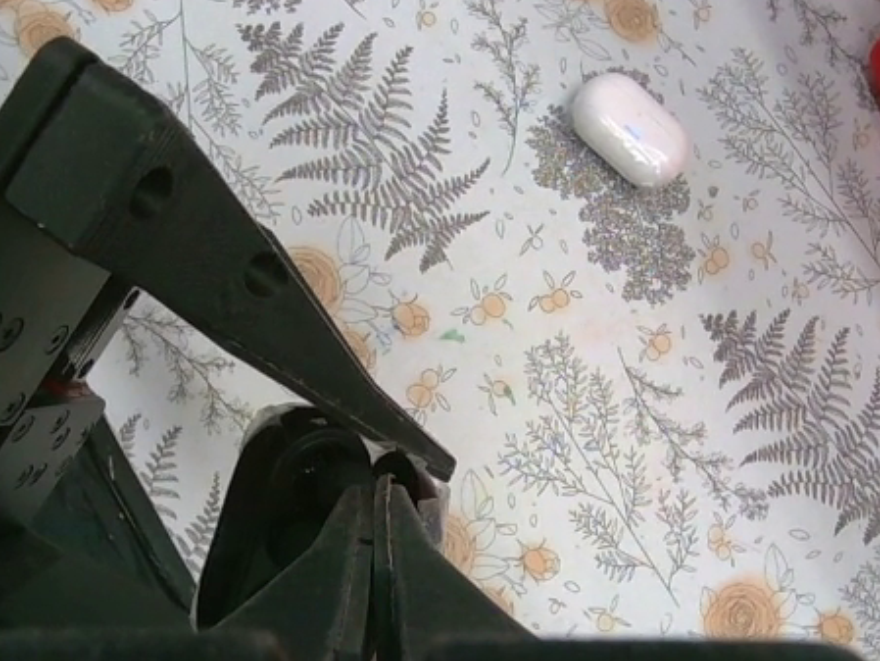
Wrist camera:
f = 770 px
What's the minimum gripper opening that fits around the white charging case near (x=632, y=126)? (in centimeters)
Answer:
3.9 cm
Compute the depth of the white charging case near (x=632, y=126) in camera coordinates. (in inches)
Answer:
15.4 in
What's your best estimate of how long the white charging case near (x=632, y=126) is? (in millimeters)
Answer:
67 mm
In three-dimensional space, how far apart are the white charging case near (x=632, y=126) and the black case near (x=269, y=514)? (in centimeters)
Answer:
32.1 cm
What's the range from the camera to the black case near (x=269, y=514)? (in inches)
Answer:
6.3 in
